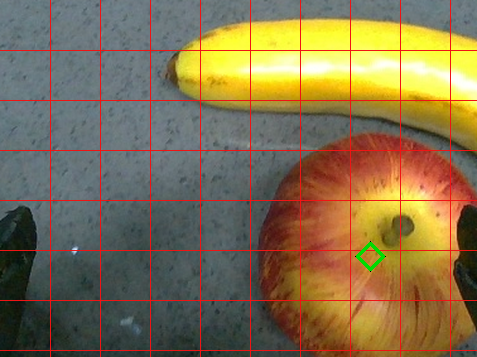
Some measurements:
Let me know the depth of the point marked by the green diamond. 13.3 cm or so.
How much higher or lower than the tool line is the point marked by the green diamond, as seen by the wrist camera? A correction of 3.1 cm down.
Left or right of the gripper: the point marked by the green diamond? Right, no doubt.
